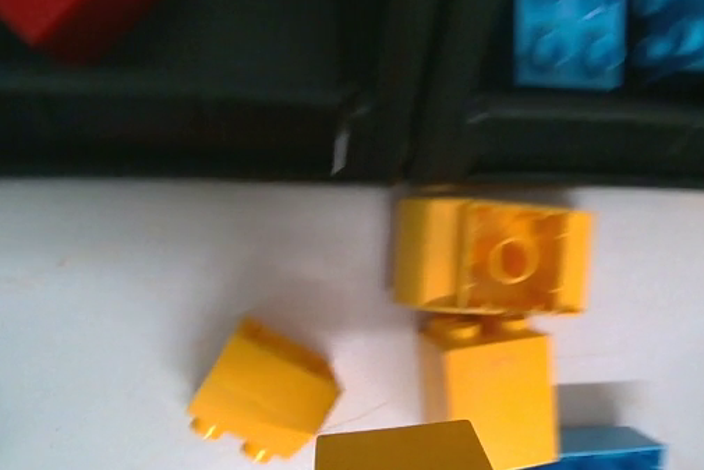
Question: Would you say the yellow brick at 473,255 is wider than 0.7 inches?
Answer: Yes.

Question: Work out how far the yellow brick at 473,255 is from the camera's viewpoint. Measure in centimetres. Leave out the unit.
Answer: 15.9

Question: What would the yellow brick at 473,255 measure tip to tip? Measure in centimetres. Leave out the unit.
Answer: 5.8

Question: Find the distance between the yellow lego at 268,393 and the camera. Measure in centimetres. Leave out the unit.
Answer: 13.8

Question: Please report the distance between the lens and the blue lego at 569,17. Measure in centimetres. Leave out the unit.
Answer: 15.3

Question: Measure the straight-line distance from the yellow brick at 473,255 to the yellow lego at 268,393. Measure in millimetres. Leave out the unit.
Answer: 68

